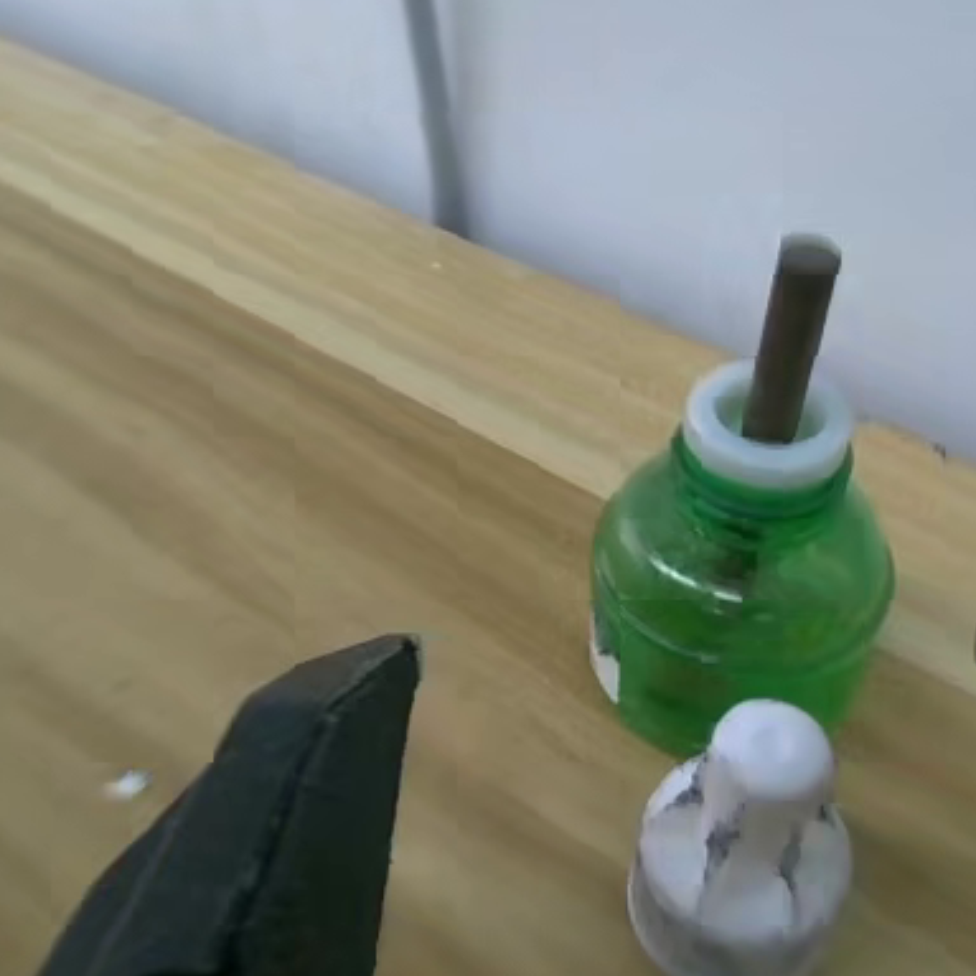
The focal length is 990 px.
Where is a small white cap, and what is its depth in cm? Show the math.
Pixel: (743, 860)
Endpoints: (642, 828), (851, 870)
Apparent size = √((851 - 642)² + (870 - 828)²) = 213 px
Physical size ≈ 2.6 cm
Depth = focal length · physical size / apparent size = 990 · 2.6 / 213 = 12.1 cm
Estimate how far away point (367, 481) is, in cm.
19.0
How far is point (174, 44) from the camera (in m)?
0.303
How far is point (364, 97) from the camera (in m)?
0.269
